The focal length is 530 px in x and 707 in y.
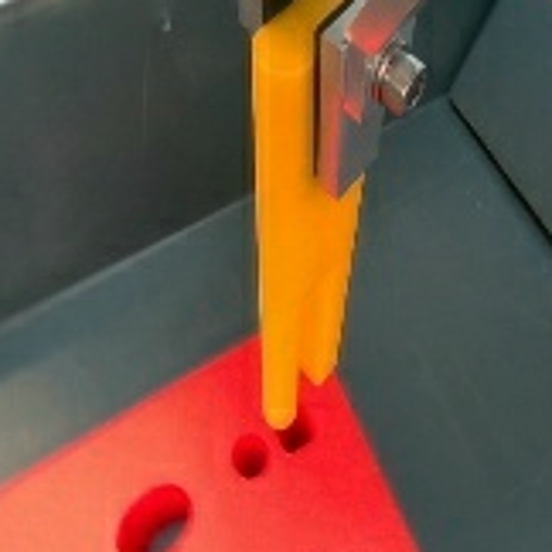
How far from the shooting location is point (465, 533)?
0.30 m

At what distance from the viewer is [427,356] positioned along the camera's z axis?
346 mm

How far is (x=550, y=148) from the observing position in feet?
1.23

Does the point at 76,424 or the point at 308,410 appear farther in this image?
the point at 76,424

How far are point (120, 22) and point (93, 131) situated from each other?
5.6cm

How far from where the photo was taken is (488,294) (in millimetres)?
362

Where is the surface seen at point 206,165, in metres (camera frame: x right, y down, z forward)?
(-0.051, -0.061, 0.385)

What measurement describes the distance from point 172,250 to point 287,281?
0.23 m

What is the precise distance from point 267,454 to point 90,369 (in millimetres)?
141

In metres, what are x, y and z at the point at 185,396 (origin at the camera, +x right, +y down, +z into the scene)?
(-0.049, 0.049, 0.291)

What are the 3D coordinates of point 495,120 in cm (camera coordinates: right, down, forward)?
(17.2, -9.1, 40.8)

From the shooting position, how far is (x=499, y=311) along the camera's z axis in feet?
1.17

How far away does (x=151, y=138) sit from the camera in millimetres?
359

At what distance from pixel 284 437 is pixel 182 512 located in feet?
0.21

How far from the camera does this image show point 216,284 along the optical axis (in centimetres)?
37.8

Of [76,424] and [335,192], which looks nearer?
[335,192]

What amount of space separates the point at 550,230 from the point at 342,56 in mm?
312

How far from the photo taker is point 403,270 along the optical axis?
1.228 feet

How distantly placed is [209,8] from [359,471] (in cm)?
22.9

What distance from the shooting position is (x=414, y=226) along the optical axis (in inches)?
15.35

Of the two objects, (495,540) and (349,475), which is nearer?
(349,475)

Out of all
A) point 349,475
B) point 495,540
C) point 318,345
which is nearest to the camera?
point 318,345

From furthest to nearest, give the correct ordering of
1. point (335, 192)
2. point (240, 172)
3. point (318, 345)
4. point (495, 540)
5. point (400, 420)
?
point (240, 172) → point (400, 420) → point (495, 540) → point (318, 345) → point (335, 192)
